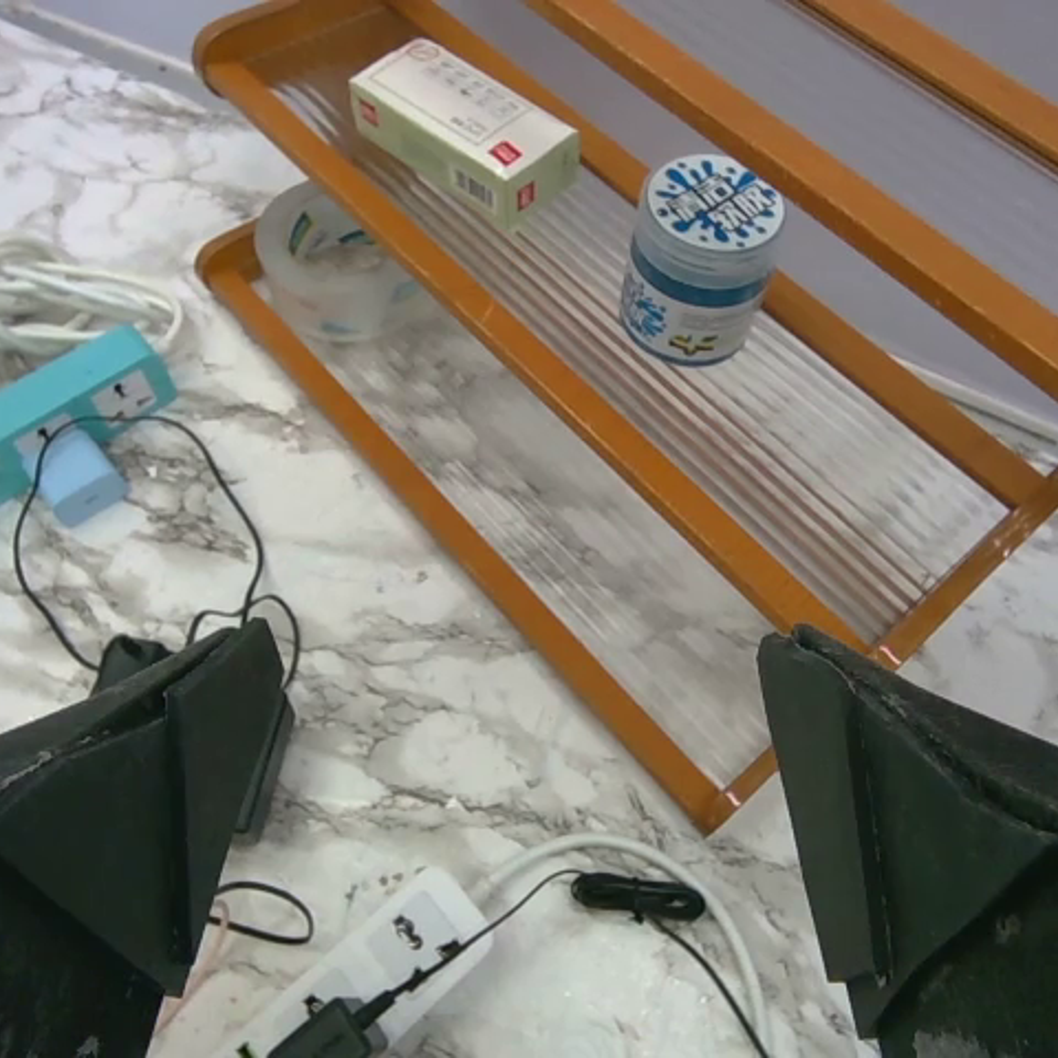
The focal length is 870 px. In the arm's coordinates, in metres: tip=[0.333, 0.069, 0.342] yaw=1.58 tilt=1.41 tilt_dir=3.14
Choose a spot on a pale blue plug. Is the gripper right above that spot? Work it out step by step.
Pale blue plug: pixel (84, 483)
Where the gripper would land: (498, 909)
Error right in the picture ≈ -0.248 m
Error up in the picture ≈ 0.224 m
Picture right, in the arm's axes = (cos(yaw), sin(yaw)) = (cos(1.58), sin(1.58)) = (-0.009, 1.000)
Picture up, in the arm's axes = (-sin(yaw), cos(yaw)) = (-1.000, -0.009)
Move = error right * picture right + error up * picture up = -0.248 * (-0.009, 1.000) + 0.224 * (-1.000, -0.009) = (-0.222, -0.250) m
New position = tip + move = (0.333, 0.069) + (-0.222, -0.250) = (0.111, -0.181) m
Distance to move = sqrt((-0.222)^2 + (-0.250)^2) = 0.334 m
Lined up (within 0.02 m)? 0.334 >= 0.02, so no
